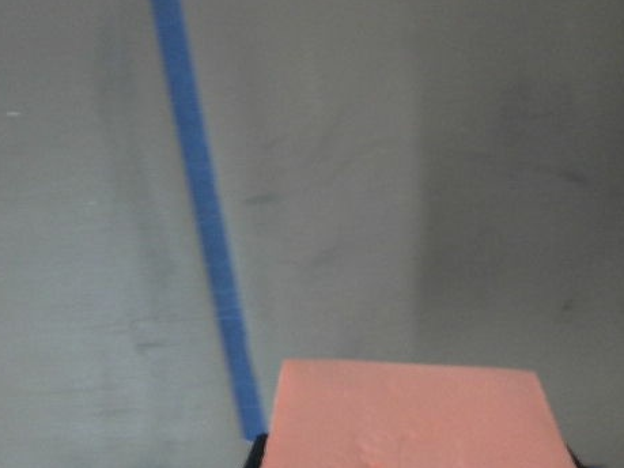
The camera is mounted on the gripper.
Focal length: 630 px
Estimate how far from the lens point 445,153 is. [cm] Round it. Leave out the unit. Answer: 22
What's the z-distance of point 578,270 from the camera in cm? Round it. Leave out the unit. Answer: 22
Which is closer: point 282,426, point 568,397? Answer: point 282,426
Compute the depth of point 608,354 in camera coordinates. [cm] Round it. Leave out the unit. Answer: 23
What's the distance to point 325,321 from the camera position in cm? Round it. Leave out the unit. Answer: 24
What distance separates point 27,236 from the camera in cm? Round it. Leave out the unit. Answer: 24
